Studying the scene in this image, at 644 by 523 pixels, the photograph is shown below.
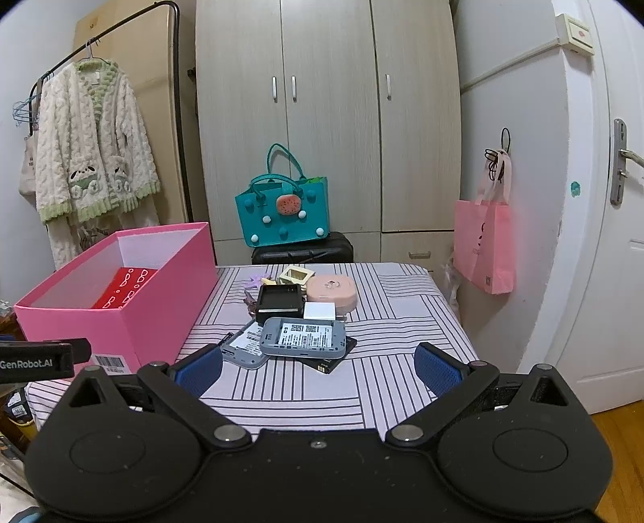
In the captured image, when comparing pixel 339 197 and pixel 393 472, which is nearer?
pixel 393 472

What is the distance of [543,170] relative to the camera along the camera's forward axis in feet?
1.888

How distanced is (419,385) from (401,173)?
3.363 ft

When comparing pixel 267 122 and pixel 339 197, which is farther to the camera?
pixel 339 197

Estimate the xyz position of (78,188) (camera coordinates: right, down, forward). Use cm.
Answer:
(-86.4, -32.9, 79.4)

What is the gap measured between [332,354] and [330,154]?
96.3 cm

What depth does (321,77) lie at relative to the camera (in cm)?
96.3

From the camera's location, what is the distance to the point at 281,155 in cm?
109.9

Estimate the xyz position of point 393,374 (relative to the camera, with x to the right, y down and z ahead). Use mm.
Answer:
(84, 105, 310)

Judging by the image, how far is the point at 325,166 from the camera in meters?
1.123

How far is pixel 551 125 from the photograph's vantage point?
1.644ft

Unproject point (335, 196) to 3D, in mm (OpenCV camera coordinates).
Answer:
(72, -328, 1176)

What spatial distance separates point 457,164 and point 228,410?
124.1 cm

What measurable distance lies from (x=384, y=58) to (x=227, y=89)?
629 millimetres

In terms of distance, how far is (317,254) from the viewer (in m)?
1.041

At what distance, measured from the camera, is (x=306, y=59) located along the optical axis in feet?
3.048

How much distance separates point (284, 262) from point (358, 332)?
2.270ft

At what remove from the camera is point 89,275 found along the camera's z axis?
0.401 meters

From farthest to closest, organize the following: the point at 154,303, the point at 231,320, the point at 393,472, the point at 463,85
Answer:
the point at 463,85
the point at 231,320
the point at 154,303
the point at 393,472

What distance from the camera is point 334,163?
1.116 m

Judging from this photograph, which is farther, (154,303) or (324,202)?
(324,202)

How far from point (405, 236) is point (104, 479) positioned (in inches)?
51.43

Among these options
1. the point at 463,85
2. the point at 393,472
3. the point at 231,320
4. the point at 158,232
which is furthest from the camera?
the point at 463,85
